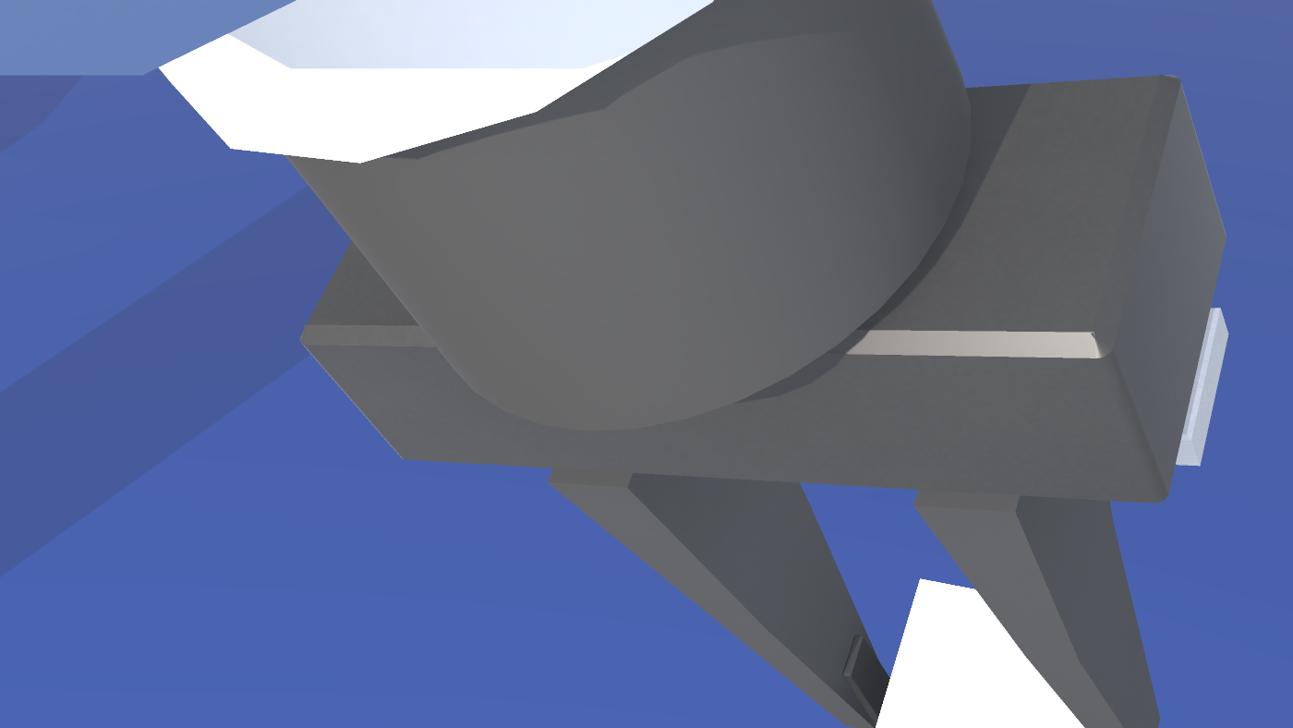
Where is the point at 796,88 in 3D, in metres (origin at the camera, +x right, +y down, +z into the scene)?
(0.014, -0.026, 0.174)

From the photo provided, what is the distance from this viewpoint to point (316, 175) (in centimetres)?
18.3

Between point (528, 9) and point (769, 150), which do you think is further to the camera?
point (769, 150)

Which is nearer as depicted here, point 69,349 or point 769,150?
point 769,150

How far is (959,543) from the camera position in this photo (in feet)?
0.759

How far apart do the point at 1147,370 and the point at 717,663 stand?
1.668 feet

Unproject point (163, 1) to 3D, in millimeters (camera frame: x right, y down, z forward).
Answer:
(-31, -23, 117)

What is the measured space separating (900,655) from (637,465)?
0.289 ft

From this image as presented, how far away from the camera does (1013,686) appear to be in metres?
0.296

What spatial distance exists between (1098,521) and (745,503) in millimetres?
51

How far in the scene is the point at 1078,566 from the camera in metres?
0.250

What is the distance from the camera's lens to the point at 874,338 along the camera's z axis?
0.196 m

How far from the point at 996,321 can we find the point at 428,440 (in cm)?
9.0

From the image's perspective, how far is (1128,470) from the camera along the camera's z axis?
7.81 inches

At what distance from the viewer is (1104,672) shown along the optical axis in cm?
26.7

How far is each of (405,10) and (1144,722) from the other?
0.621 feet

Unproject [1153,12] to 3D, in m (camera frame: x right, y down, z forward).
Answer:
(0.321, -0.223, 1.166)

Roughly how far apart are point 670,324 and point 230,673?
540 mm

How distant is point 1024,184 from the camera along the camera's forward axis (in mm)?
200

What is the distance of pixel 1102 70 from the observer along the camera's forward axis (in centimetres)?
109.9

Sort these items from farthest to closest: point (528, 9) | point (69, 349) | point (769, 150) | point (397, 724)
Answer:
point (69, 349)
point (397, 724)
point (769, 150)
point (528, 9)

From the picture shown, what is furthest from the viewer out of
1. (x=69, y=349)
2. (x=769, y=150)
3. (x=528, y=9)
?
(x=69, y=349)
